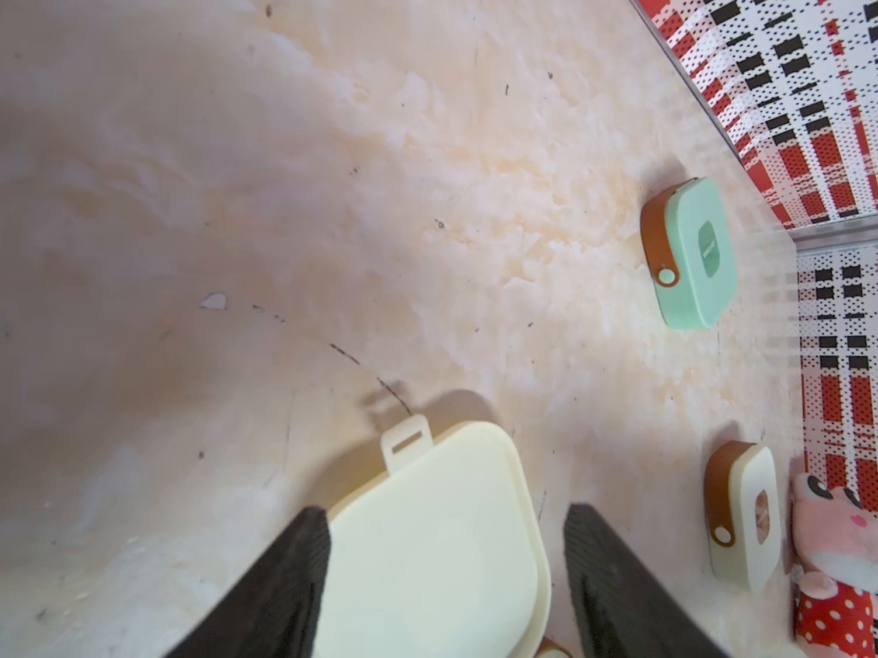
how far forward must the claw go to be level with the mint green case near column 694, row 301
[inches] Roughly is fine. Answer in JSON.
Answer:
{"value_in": 8}
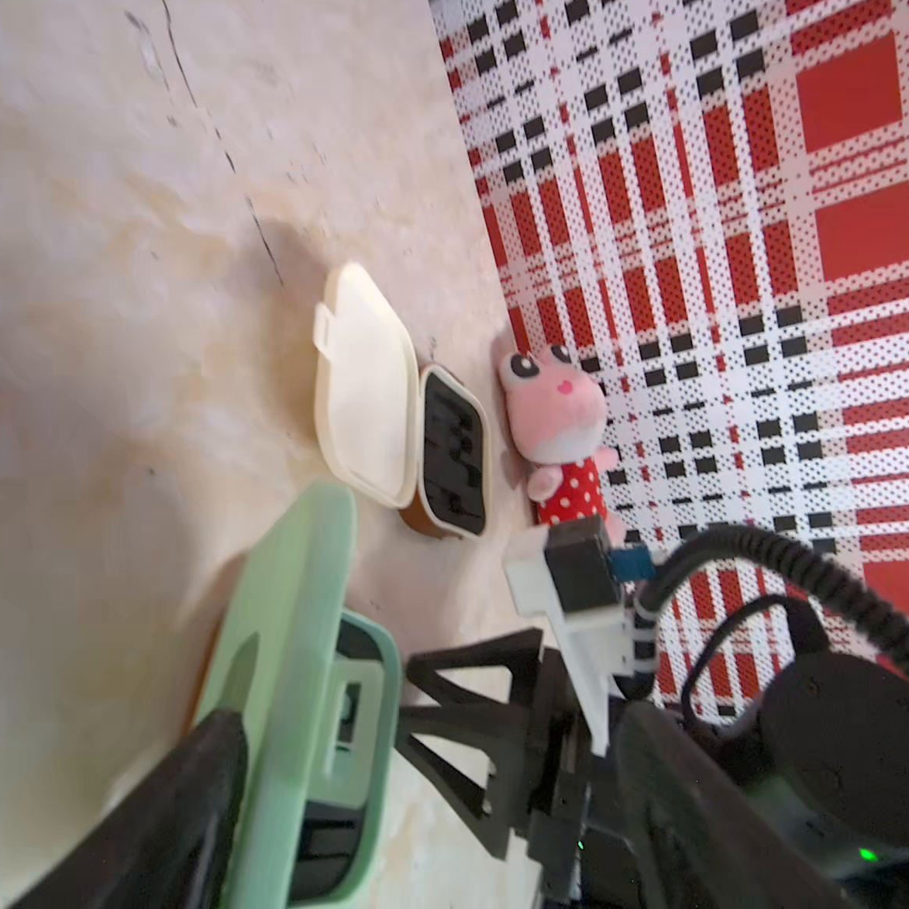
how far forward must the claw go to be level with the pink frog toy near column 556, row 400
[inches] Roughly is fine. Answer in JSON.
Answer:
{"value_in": 15}
